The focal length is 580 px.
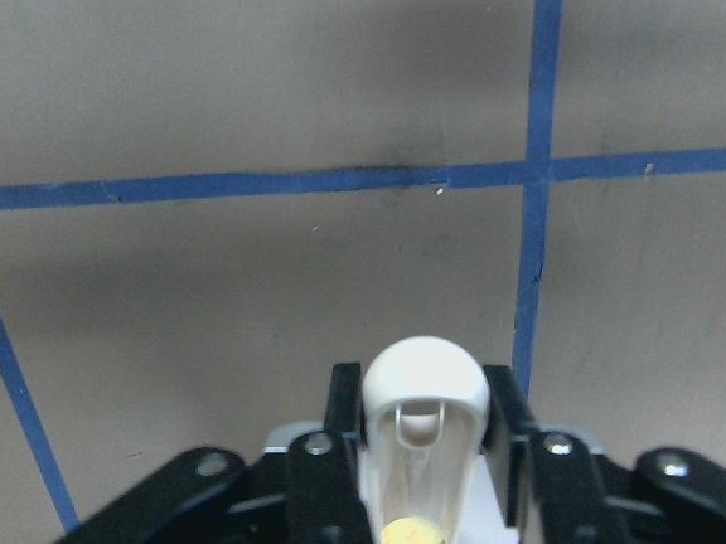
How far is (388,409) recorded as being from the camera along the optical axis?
139 millimetres

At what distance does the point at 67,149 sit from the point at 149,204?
0.114 feet

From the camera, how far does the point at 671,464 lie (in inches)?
3.96

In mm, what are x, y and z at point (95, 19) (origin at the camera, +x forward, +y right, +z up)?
(201, -92, 87)

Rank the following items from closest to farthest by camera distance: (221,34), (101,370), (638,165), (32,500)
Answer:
(221,34) < (638,165) < (101,370) < (32,500)

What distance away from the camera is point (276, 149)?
22.3cm

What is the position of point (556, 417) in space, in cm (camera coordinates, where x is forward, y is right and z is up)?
(28.9, 9.6, -7.2)

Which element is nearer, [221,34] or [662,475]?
[662,475]

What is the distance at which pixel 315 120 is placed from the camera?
21.9 cm

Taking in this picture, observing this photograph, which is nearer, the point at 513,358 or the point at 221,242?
the point at 221,242

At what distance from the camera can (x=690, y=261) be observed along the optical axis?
0.829 ft

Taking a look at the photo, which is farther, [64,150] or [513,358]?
[513,358]

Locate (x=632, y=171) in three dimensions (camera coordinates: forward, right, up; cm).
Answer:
(23.3, 10.9, 4.1)

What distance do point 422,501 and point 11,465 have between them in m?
0.221

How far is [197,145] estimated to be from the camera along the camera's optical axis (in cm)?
22.1

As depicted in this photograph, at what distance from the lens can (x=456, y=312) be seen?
0.258 meters

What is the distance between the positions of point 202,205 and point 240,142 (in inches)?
1.19

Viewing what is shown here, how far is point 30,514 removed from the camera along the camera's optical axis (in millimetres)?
297

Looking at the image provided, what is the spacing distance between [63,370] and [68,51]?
13.7 centimetres

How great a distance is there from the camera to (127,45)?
20.5 cm

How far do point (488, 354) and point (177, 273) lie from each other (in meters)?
0.143

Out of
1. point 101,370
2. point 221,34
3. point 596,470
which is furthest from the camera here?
point 101,370

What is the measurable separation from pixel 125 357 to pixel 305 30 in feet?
0.521
